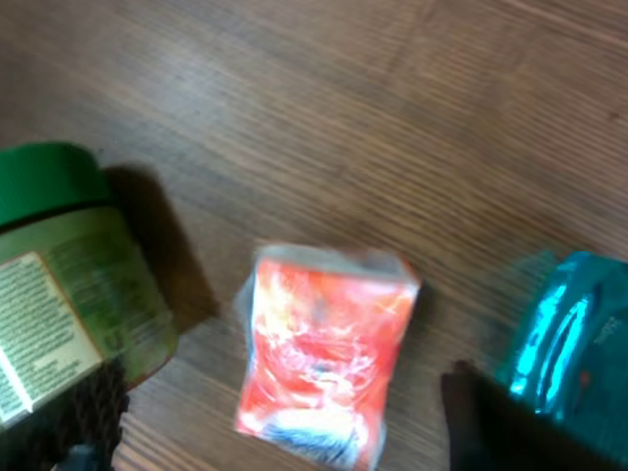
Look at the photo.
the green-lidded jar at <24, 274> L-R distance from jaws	left: 8 centimetres
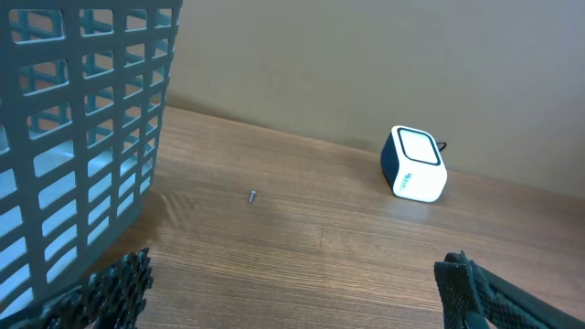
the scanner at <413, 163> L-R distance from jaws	right: 20 centimetres
